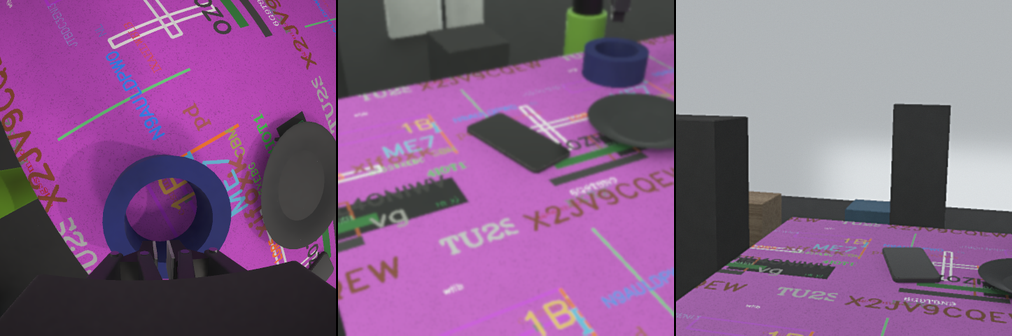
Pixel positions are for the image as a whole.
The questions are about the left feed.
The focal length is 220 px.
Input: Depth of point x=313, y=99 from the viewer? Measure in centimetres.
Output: 24.8 centimetres
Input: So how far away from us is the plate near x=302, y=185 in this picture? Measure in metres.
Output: 0.248 metres
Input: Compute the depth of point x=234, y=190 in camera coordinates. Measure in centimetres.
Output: 23.5 centimetres
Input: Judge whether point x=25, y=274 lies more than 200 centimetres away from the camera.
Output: no
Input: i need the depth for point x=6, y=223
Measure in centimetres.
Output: 100.6 centimetres
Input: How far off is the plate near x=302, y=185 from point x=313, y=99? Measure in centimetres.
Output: 12.1 centimetres
